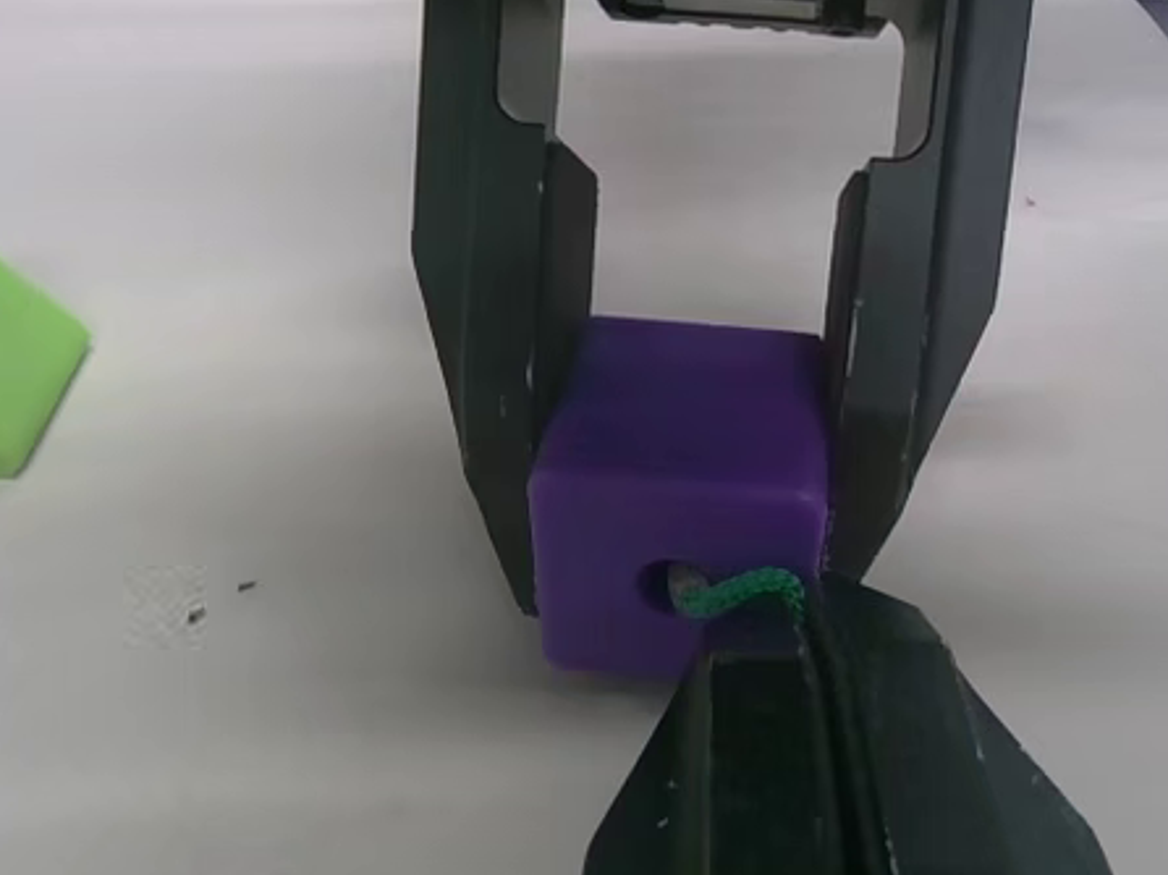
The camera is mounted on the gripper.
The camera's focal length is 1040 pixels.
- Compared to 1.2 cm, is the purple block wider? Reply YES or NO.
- YES
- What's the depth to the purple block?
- 10 cm
